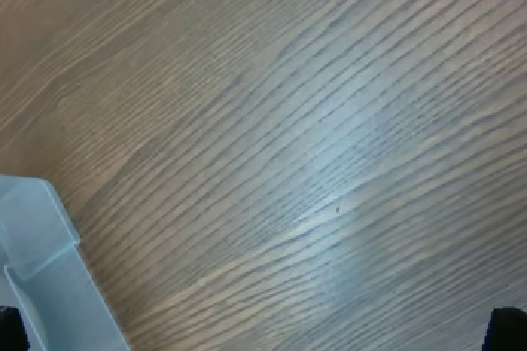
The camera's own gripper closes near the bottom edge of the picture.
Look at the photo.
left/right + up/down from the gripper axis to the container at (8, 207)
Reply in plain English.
To line the gripper up with the container at (8, 207) in its own frame, it should move 214 millimeters to the left and 145 millimeters down.

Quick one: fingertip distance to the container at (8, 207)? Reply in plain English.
The container at (8, 207) sits 393 millimeters from the gripper's fingertips.

